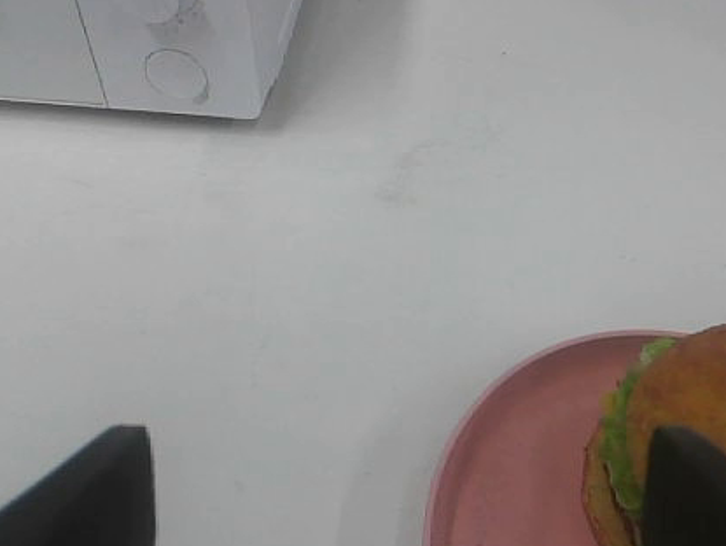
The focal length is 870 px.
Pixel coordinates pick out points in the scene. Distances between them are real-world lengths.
A straight line from the spot at pixel column 481, row 79 to the spot at pixel column 681, row 394 would be 34.4 cm long.
The additional distance from the camera to the spot at pixel column 481, row 79, beyond the spot at pixel column 681, row 394, is 30.1 cm.
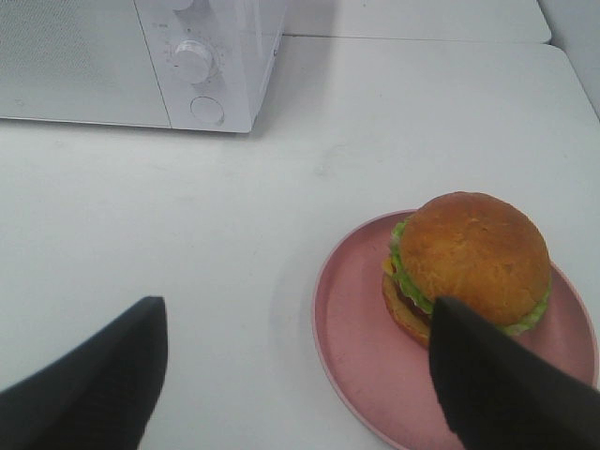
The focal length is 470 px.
A straight line from the spot at pixel column 592, row 247 to the pink plate near column 356, row 348 would be 23.8 cm long.
The additional distance from the camera to the pink plate near column 356, row 348, beyond the burger near column 469, row 258, is 6.7 cm.
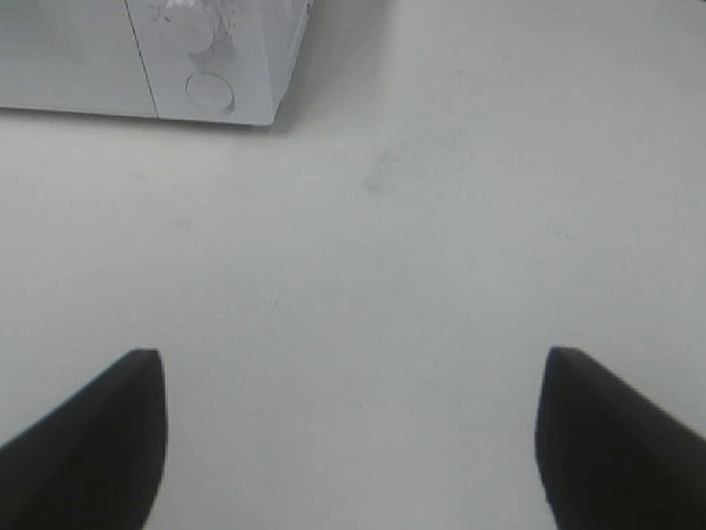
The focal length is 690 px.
A straight line from the dials near column 190, row 18 to the spot at pixel column 350, row 72 would be 18.3 cm long.
The additional distance from the camera to the spot at pixel column 297, row 30, beyond the dials near column 190, row 18, is 13.6 cm.
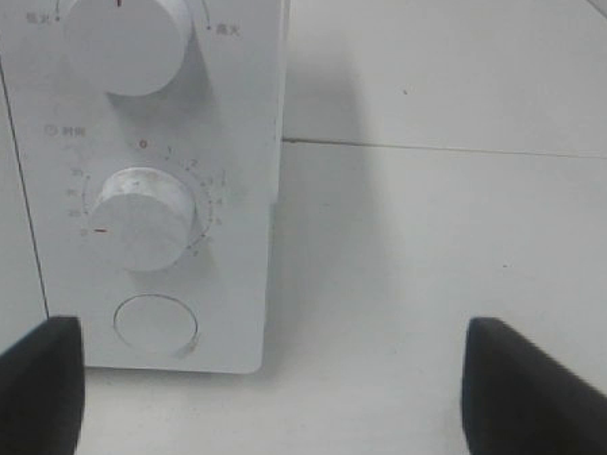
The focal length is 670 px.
A straight line from the control panel near column 248, row 159 to the spot at pixel column 280, row 338 would be 13.9 cm long.
The additional distance from the camera to the spot at pixel column 319, row 69, beyond the control panel near column 248, row 159, is 40.1 cm.
